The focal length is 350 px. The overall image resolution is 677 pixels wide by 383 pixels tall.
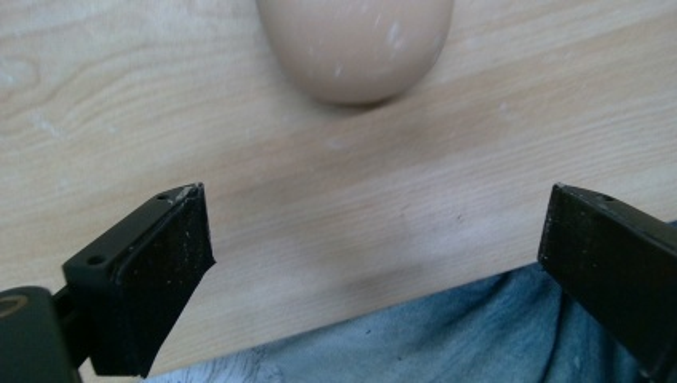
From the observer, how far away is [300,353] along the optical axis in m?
0.151

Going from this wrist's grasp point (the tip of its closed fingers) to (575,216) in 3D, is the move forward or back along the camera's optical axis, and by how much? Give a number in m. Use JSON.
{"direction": "back", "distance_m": 0.032}

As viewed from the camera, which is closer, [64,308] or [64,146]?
[64,308]

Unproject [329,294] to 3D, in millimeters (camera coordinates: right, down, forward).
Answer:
(-4, 42, 140)

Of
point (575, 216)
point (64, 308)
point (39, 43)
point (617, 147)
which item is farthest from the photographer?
point (617, 147)

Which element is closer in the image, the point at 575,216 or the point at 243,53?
the point at 575,216

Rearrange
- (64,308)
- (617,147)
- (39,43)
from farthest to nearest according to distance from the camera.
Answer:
(617,147), (39,43), (64,308)

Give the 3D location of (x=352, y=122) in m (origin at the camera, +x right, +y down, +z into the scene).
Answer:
(0.005, -0.024, 0.122)

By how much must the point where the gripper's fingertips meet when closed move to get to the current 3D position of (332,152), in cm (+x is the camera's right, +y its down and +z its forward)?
(-1.2, -1.6, 1.3)

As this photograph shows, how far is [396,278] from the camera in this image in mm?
140

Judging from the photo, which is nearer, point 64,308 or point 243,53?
point 64,308

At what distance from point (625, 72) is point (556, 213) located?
3.01 inches

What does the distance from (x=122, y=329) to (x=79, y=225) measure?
8.9cm

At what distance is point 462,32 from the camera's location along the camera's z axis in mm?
116

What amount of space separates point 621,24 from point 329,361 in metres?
0.171

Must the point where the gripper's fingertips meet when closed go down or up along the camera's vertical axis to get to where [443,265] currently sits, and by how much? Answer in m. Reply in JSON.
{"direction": "down", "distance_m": 0.028}

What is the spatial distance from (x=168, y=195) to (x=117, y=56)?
62mm

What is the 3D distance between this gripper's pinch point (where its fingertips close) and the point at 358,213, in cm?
2.1

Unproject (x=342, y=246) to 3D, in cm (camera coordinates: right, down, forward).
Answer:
(0.1, 2.1, 13.5)

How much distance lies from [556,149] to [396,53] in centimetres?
7.5

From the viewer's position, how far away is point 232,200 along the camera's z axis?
0.417 feet

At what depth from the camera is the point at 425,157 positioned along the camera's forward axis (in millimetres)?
127

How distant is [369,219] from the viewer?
0.132 m

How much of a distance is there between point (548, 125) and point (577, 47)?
0.090ft

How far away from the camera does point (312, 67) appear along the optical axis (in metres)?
0.100

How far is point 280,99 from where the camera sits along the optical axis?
118 millimetres

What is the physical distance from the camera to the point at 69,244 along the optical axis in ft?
0.423
